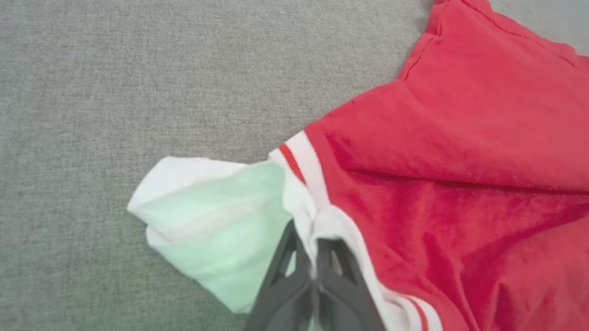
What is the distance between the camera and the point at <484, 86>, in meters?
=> The camera is 0.230 m from the point at <484, 86>.
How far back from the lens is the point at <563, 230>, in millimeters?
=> Estimated at 172 mm.
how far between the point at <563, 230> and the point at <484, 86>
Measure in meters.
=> Roughly 0.101 m in a straight line.
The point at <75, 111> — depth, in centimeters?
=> The camera is 16.8 cm from the point at <75, 111>.
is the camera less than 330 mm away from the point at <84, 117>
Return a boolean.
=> true
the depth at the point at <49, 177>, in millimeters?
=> Looks like 149 mm.
